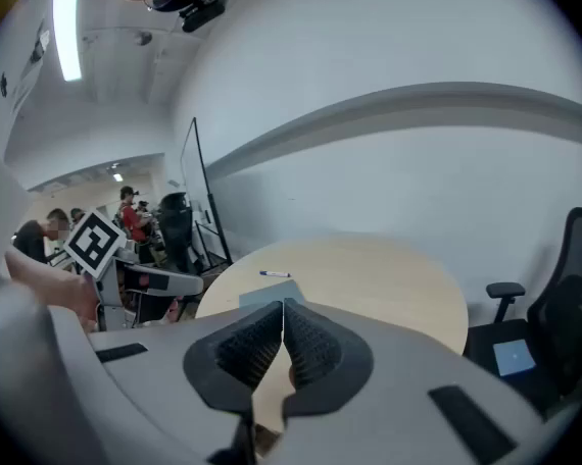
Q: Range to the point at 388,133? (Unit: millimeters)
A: 662 mm.
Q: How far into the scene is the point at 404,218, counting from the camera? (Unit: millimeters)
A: 774 mm.
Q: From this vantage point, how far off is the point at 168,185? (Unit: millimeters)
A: 2976 mm.
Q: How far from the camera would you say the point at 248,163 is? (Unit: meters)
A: 1.507 m.
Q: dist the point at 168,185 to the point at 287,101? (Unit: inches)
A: 142.3 in.
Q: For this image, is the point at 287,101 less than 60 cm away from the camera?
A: No.
